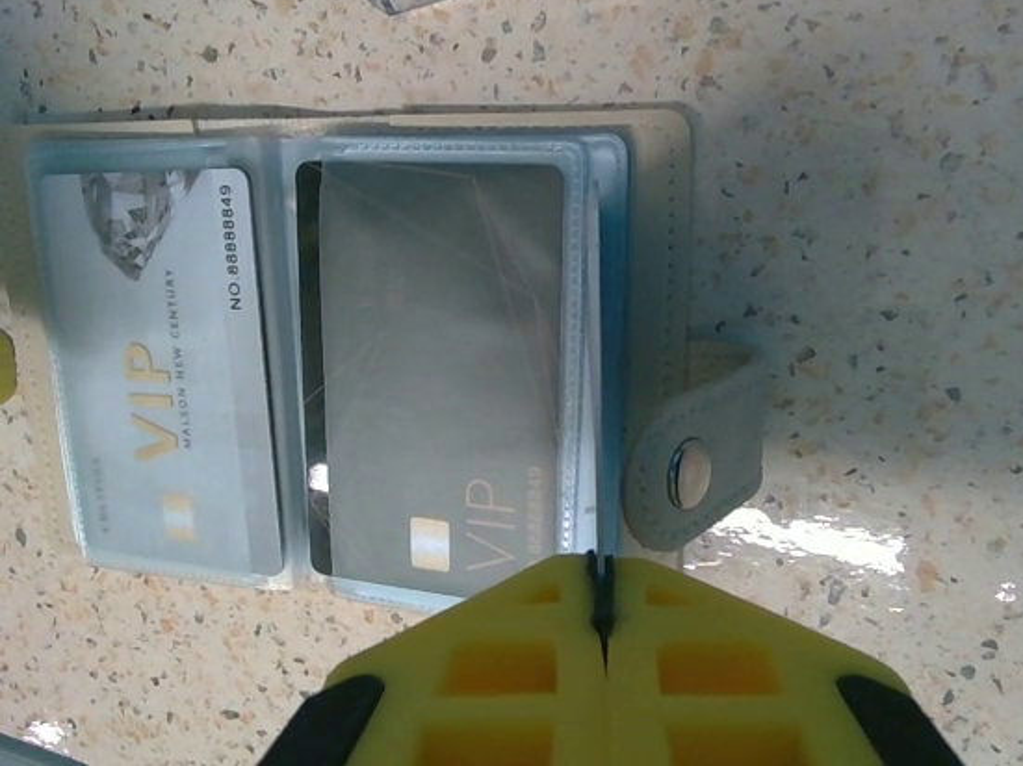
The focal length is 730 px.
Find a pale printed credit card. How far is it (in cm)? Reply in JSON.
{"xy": [145, 251], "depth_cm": 15.0}
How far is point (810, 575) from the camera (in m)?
0.138
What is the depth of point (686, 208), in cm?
13.2
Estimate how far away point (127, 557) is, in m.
0.165
